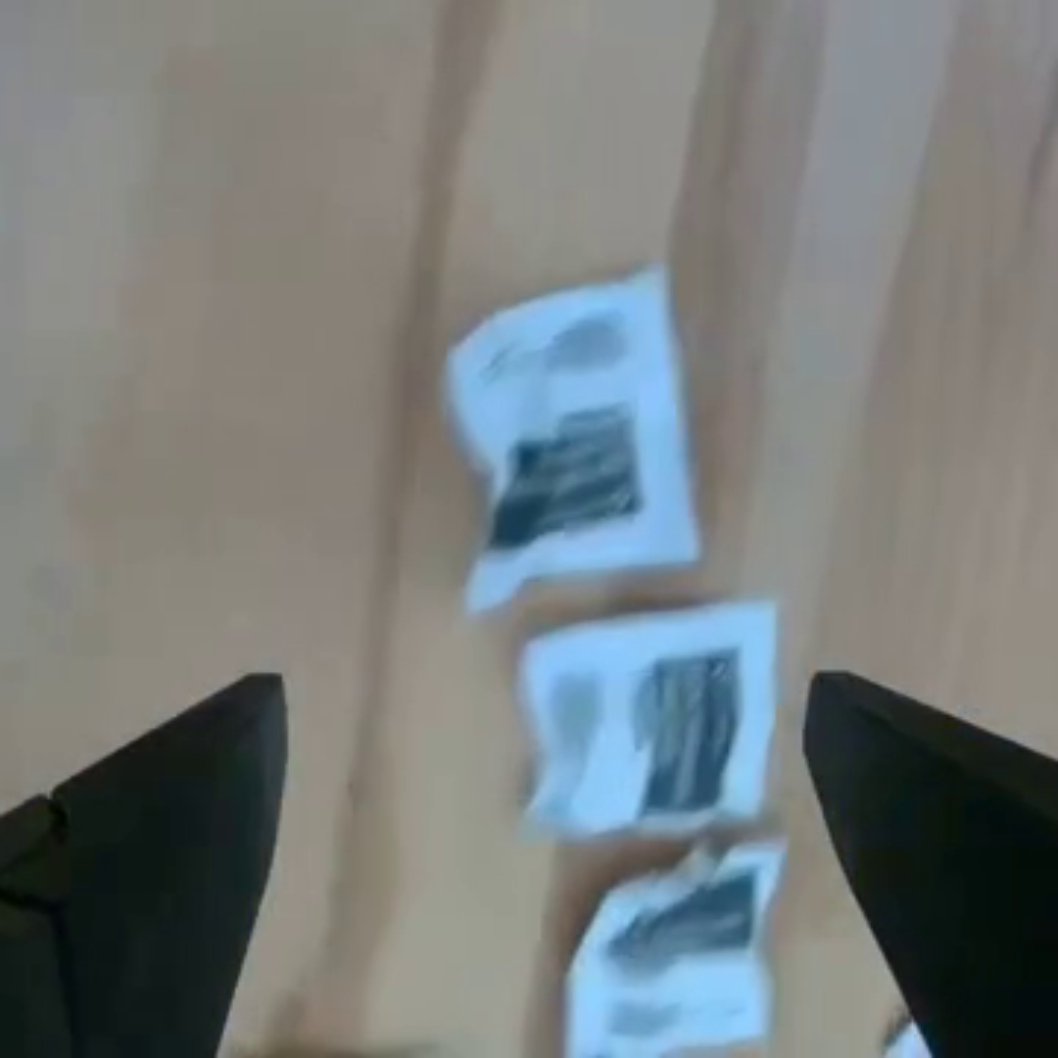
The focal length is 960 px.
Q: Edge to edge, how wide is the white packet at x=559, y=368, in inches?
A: Probably around 1.7 in.
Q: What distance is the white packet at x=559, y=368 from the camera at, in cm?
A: I'd estimate 17.6 cm.
